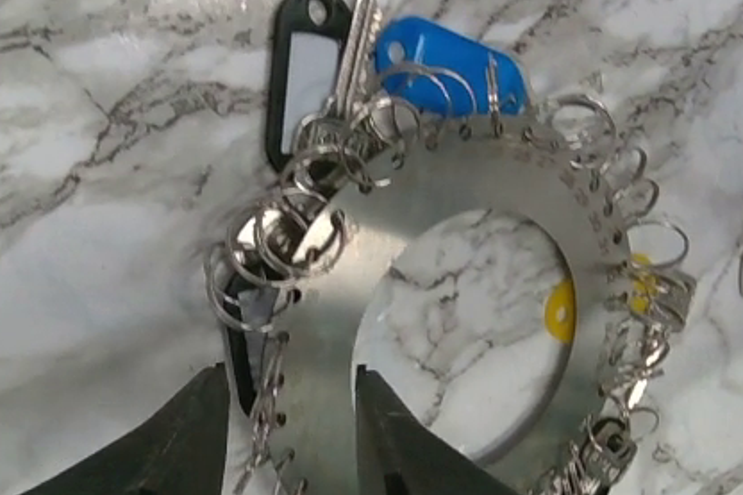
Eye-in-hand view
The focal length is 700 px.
<question>How far must the fingertips go to be at the blue-capped key at column 409, row 40?</question>
<answer>10.0 cm.</answer>
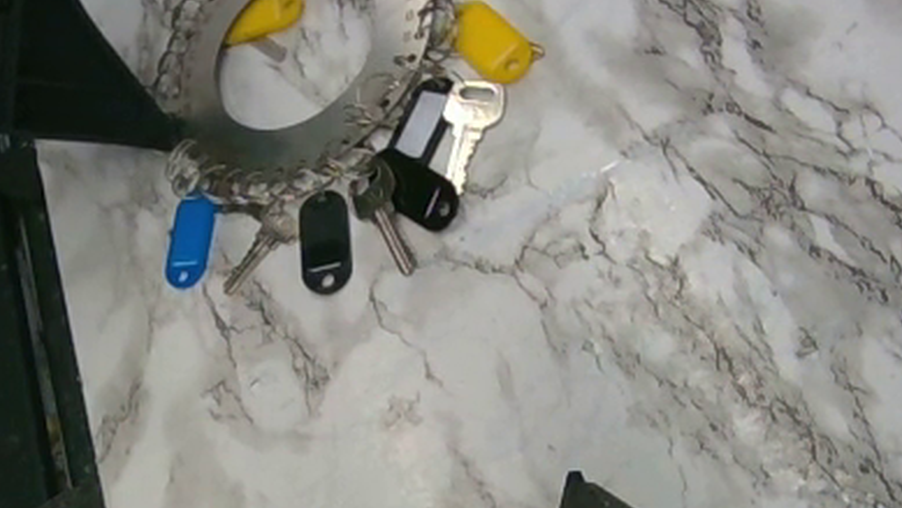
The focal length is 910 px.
<question>How far must the fingertips go to be at the blue-capped key at column 193, row 219?</question>
<answer>29.6 cm.</answer>
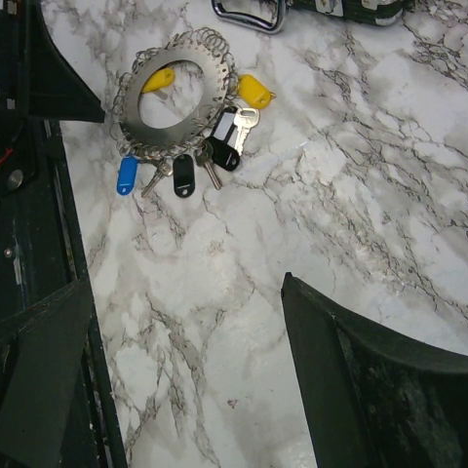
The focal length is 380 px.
<question>How far must the fingertips go to be at the yellow key at column 255, row 95?</question>
<answer>27.9 cm.</answer>
